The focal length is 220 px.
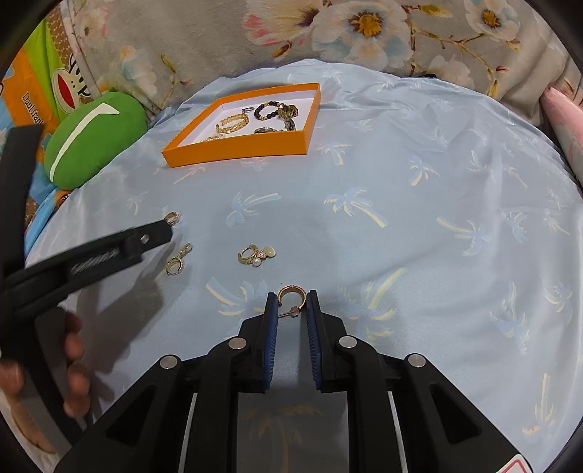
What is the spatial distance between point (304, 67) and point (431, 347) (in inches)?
19.06

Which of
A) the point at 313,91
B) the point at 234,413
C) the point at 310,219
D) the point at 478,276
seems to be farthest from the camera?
the point at 313,91

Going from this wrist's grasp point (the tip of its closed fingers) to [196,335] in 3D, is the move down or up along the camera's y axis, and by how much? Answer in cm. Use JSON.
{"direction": "down", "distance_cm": 2.0}

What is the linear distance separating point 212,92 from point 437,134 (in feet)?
1.502

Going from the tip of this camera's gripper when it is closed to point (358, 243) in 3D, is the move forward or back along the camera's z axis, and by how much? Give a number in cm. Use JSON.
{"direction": "forward", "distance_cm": 2.3}

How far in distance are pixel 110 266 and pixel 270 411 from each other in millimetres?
114

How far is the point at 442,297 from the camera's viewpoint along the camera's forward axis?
4.53 inches

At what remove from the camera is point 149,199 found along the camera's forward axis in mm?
239

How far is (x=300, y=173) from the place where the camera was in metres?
0.217

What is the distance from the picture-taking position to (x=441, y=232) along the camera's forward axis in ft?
0.477

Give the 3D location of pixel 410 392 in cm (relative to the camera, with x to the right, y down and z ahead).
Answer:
(3.7, 4.6, 5.2)

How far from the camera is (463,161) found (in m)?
0.194

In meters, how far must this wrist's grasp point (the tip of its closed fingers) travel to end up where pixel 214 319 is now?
0.051

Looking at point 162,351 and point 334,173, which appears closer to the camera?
point 162,351

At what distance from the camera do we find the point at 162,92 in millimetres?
443

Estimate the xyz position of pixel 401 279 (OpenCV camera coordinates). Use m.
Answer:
(0.068, 0.022, 0.129)

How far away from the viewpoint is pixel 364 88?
0.317 metres

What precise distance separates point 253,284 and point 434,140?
28.1 cm

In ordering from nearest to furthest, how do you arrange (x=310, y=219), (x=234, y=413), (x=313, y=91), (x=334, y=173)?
1. (x=234, y=413)
2. (x=310, y=219)
3. (x=334, y=173)
4. (x=313, y=91)

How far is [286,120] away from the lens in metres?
0.282

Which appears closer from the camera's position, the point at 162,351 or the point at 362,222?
the point at 162,351

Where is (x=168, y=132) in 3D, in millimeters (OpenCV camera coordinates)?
(-268, -242, 388)

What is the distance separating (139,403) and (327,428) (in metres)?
0.085

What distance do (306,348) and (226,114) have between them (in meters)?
0.429

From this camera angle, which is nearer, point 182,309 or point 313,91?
point 182,309

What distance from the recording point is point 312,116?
269mm

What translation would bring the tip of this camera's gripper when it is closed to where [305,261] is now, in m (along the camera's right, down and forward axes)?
(0.007, -0.025, 0.020)
